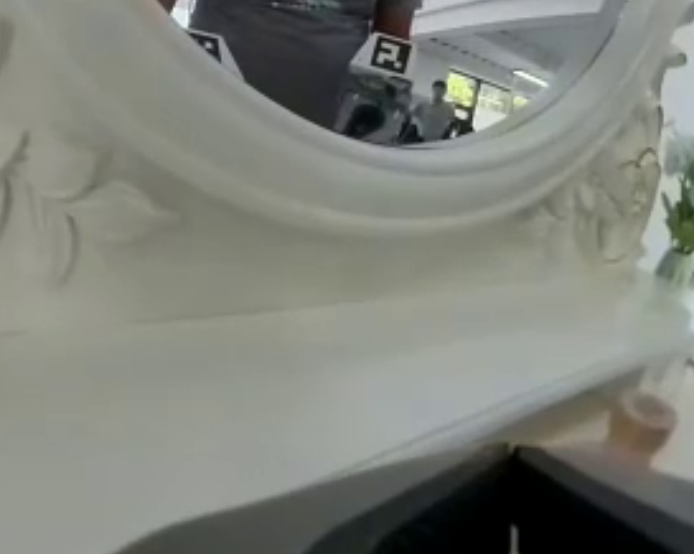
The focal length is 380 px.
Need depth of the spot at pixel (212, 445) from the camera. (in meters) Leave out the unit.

0.142

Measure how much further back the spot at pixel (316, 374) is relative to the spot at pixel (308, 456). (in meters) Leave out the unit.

0.046

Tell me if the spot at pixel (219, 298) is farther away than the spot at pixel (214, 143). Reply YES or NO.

YES

